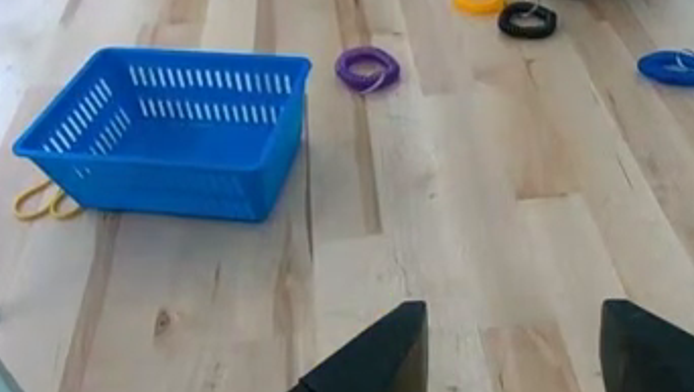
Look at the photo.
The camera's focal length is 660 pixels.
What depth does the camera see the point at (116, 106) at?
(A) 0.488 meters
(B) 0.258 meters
(A) 0.488 meters

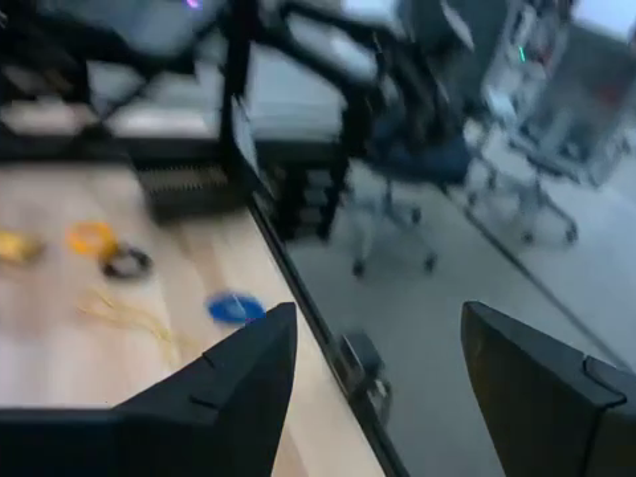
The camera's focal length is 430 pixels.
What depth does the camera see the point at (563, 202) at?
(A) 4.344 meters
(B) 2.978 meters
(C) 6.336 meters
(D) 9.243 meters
(B) 2.978 meters

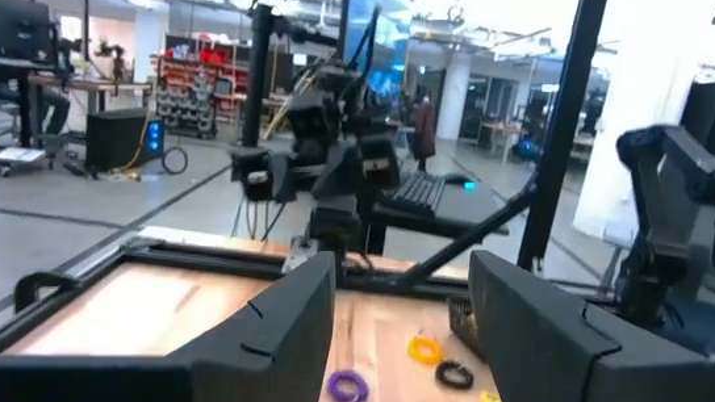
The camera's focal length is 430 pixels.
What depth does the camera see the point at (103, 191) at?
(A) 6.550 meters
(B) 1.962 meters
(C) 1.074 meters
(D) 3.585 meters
(D) 3.585 meters

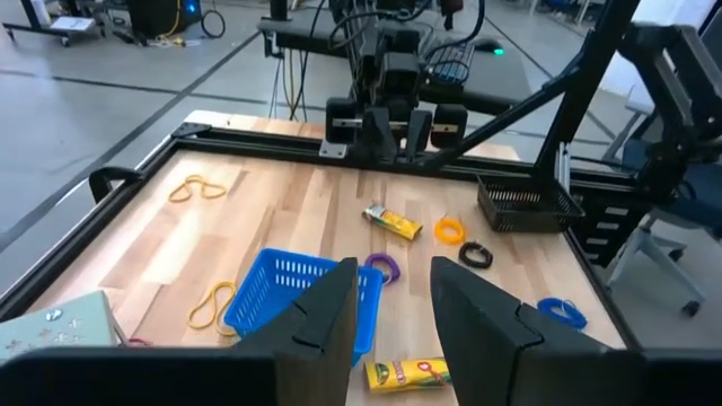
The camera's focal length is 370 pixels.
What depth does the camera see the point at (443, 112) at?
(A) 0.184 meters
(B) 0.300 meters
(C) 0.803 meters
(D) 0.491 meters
(D) 0.491 meters

